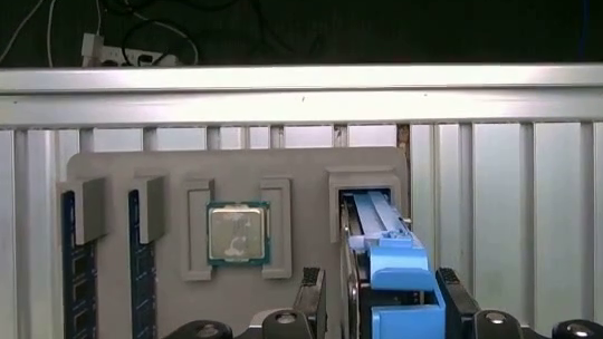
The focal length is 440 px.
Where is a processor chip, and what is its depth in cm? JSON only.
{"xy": [237, 225], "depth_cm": 25.5}
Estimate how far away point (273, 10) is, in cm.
109.5
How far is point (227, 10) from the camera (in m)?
1.094
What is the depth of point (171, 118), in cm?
27.4
